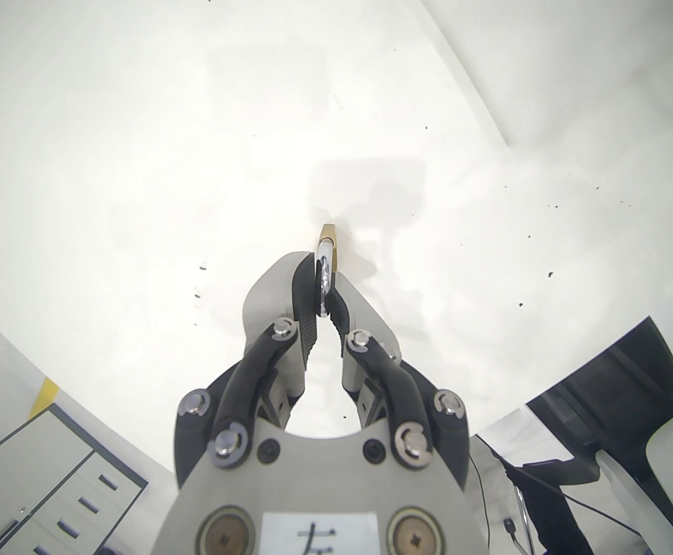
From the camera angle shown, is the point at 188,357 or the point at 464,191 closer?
the point at 464,191

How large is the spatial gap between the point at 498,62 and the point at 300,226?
140 mm

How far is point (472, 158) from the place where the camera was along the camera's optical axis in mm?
143

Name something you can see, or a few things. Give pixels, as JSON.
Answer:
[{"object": "lock", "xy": [332, 242]}]

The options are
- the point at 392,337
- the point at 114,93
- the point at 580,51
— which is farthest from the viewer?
the point at 114,93

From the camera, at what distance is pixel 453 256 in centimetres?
16.3

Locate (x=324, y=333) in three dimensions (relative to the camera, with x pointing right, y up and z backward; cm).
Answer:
(-0.9, -4.2, -18.8)

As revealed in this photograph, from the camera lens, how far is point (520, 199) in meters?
0.149

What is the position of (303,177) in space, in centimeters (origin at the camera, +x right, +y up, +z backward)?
(-2.0, 6.1, -15.2)

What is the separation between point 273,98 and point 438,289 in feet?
0.509

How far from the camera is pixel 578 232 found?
15.4cm

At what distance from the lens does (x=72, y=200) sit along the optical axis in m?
0.164

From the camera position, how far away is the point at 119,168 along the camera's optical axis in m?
0.155

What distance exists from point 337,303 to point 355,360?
0.028 meters

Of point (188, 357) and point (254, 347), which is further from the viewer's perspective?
point (188, 357)

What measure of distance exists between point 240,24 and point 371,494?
20.8cm

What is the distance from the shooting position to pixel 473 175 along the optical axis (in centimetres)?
14.6

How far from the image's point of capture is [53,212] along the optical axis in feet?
0.551
